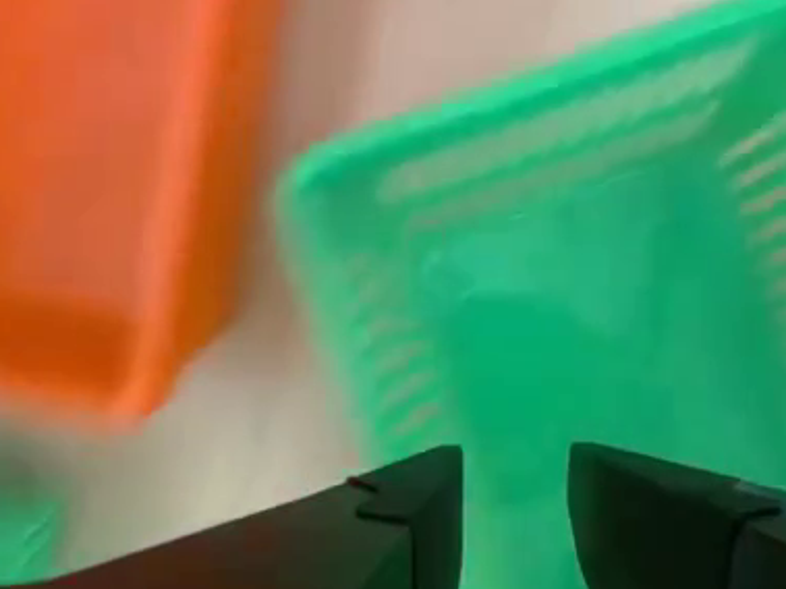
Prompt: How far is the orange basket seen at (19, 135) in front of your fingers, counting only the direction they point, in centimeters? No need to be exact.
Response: Estimated 10 centimeters.

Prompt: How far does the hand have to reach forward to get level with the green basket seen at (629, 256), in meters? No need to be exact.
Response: Approximately 0.10 meters.

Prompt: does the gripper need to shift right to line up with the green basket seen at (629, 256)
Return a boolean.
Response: true

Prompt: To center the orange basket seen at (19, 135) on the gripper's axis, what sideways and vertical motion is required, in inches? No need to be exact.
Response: The gripper should go 5 inches left and 2 inches up.

